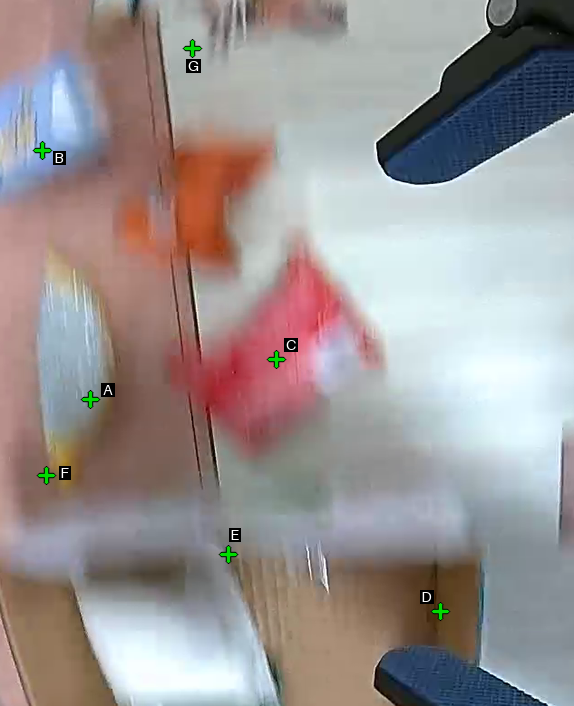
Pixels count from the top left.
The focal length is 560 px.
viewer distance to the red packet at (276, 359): 32.5 cm
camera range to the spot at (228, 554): 35.2 cm
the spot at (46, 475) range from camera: 36.6 cm
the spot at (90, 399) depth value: 33.4 cm
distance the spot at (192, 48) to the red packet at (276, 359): 22.2 cm
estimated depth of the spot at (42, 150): 32.4 cm
